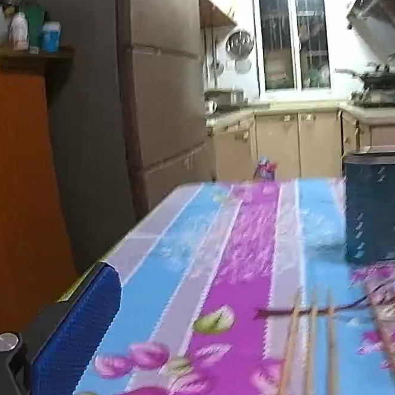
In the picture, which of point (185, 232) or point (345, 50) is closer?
point (185, 232)

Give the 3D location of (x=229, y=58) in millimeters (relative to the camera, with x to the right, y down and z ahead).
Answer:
(306, -1407, 3569)

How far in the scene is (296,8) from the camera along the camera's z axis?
11.085 ft

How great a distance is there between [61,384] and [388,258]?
0.444 meters

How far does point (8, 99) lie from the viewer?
2.763ft

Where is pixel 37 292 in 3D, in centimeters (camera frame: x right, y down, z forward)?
(-45.5, 27.0, 94.4)

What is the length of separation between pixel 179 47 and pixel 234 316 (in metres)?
1.073

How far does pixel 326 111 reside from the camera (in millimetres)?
3055

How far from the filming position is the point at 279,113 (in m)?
3.206

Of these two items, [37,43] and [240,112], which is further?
[240,112]

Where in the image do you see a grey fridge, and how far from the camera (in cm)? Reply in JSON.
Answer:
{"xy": [100, 47], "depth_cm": 99.2}

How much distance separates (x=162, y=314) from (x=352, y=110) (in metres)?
2.105

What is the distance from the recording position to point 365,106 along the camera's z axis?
2213 mm

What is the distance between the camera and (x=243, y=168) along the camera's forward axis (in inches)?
87.13

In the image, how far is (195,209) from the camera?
0.747 metres

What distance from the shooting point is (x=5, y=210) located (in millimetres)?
847

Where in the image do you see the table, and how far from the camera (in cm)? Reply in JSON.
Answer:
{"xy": [202, 257], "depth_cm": 53.5}

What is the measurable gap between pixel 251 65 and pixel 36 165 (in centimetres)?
303.1

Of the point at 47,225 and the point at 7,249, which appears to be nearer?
the point at 7,249
